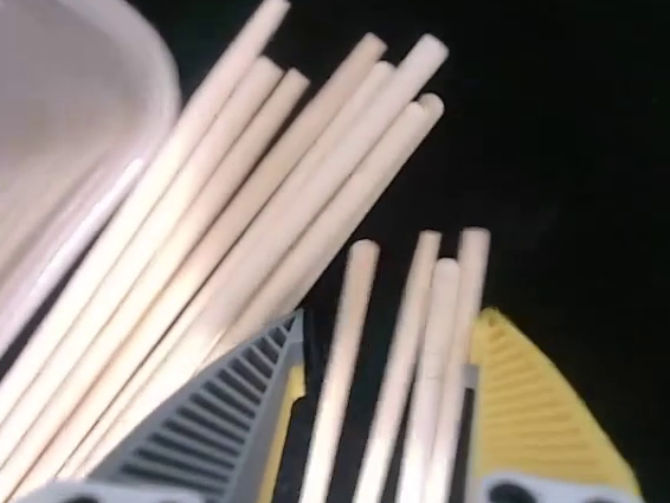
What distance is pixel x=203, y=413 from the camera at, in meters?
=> approximately 0.095 meters
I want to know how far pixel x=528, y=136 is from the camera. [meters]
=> approximately 0.104 meters
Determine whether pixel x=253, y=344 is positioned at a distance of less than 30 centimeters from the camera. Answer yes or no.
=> yes
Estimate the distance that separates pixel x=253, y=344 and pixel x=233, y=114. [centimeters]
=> approximately 4.8 centimeters
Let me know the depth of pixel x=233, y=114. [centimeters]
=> approximately 10.7 centimeters
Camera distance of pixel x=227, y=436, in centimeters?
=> approximately 9.1 centimeters
